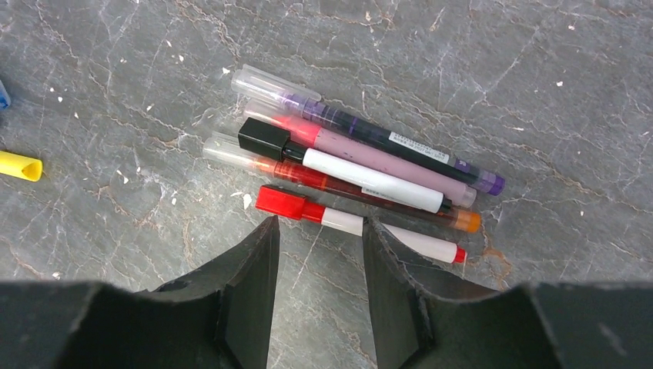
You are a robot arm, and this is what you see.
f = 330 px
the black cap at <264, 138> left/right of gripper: left
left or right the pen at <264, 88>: left
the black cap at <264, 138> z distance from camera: 15.8 centimeters
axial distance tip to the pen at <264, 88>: 6.6 centimeters
